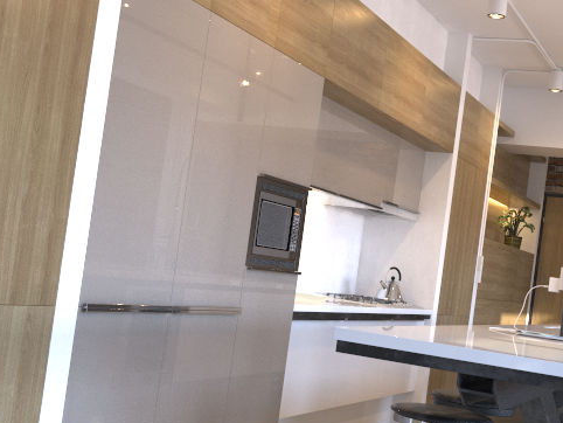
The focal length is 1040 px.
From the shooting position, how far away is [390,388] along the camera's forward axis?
679cm

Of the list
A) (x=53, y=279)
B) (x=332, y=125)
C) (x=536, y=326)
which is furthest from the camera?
(x=332, y=125)

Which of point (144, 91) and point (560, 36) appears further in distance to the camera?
point (560, 36)

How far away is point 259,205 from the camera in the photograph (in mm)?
4589

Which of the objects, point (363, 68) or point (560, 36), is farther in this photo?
point (560, 36)

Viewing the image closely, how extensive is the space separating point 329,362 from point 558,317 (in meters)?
5.46

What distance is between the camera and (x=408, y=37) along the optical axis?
6682 millimetres

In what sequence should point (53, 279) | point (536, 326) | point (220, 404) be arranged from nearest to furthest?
point (53, 279), point (220, 404), point (536, 326)

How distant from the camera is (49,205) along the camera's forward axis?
3219 mm

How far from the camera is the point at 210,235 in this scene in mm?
4200

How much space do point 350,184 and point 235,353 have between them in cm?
192

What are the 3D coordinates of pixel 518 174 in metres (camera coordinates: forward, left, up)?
(10.21, -2.33, 0.36)

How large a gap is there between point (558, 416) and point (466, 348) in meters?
1.72

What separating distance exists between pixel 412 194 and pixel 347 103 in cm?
166

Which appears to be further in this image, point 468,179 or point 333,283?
point 468,179

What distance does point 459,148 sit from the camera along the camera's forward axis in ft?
24.7

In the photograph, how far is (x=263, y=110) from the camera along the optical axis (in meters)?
4.52

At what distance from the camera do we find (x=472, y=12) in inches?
270

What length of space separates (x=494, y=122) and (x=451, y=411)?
206 inches

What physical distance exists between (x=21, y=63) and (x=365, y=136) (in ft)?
11.5

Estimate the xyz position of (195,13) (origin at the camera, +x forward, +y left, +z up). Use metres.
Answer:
(3.91, 0.32, 0.74)

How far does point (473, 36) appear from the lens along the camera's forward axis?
7534mm

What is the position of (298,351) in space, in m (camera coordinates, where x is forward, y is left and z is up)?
(5.30, -0.09, -0.71)
